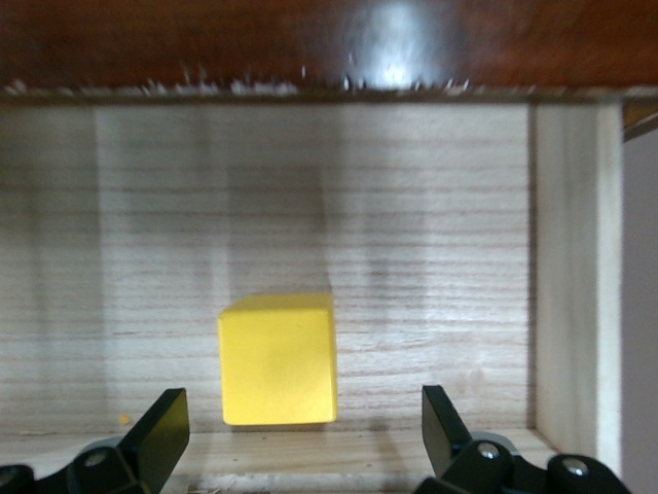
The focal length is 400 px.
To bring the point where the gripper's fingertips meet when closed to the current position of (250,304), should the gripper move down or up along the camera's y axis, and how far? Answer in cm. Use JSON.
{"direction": "up", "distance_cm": 3.4}

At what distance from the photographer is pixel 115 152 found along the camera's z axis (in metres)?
0.212

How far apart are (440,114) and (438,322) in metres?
0.109

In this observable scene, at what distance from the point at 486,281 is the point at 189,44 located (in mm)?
173

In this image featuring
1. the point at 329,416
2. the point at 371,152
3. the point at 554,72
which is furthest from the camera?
the point at 371,152

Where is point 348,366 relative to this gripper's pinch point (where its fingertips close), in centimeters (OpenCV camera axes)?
(2.0, 0.3, 4.8)

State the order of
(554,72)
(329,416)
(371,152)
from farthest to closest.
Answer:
(371,152) > (329,416) > (554,72)

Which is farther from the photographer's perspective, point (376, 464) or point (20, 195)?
point (20, 195)

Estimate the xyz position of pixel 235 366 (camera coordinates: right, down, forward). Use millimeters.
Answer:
(-40, 50, 167)

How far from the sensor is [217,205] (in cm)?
21.2

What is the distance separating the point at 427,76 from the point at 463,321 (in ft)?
0.437

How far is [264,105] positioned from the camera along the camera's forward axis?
0.210 meters

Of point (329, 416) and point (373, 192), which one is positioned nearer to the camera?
point (329, 416)

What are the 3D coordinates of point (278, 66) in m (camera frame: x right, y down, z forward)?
(-0.017, -0.057, 0.124)

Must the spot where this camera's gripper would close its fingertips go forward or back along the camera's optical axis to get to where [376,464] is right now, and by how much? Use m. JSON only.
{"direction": "forward", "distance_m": 0.019}

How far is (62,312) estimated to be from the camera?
8.45 inches

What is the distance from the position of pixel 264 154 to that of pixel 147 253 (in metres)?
0.082

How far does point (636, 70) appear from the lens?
0.400 ft

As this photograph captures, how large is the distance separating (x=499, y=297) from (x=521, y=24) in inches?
5.23

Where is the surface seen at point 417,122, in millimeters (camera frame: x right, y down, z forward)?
(45, -66, 207)

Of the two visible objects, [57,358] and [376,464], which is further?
[57,358]

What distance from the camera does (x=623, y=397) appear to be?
225 millimetres

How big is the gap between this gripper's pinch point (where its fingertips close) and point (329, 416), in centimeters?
1.4

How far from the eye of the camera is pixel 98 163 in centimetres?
21.3

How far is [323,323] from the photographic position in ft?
0.542

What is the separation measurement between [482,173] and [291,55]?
126 millimetres

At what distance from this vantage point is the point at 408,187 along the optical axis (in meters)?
0.209
